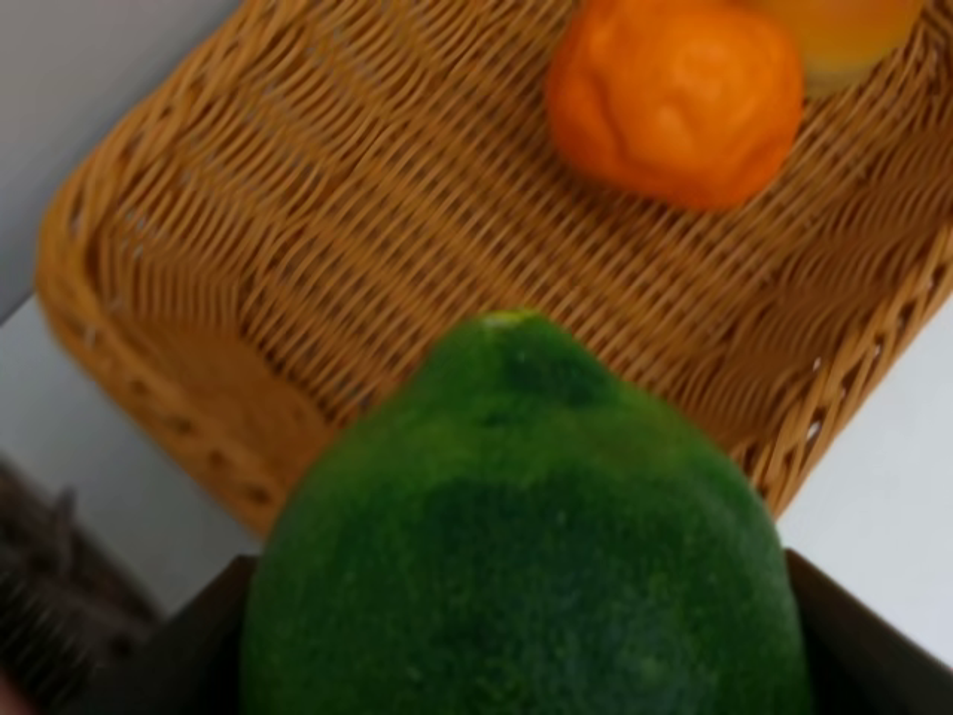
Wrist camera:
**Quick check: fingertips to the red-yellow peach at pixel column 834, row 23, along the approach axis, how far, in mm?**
161 mm

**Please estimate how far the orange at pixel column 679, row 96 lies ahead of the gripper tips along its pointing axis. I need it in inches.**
4.8 in

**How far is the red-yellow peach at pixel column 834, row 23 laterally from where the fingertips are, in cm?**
Right: 9.2 cm

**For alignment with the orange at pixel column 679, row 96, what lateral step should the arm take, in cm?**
Right: 4.4 cm

